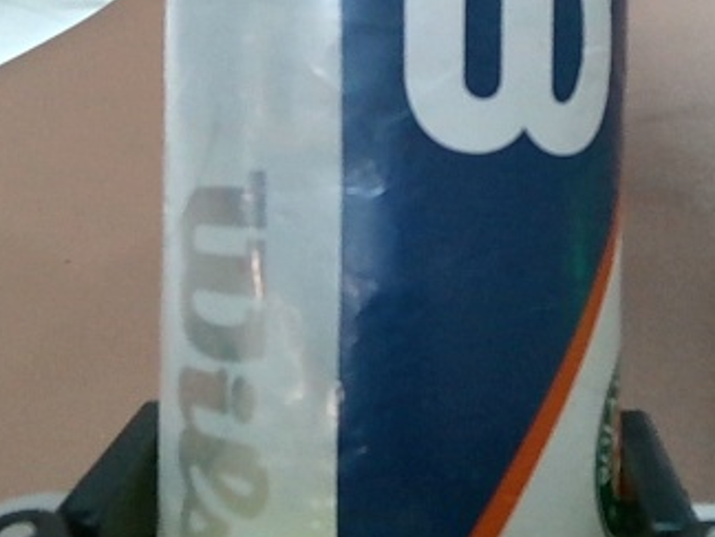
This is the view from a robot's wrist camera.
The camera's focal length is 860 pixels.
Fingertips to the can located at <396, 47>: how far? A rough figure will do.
roughly 0.09 meters
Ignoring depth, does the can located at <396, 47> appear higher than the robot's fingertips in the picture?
yes
